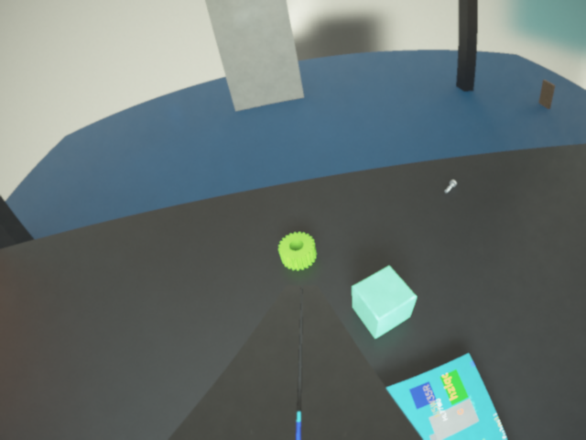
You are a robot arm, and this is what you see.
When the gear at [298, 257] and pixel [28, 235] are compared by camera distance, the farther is pixel [28, 235].
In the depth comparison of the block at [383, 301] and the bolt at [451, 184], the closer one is the block.
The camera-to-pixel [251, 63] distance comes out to 242.5 cm.
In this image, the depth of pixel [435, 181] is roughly 37.2 cm.
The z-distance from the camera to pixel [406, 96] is 240.4 cm.
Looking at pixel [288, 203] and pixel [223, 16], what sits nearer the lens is pixel [288, 203].
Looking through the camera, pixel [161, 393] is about 22.1 cm away.
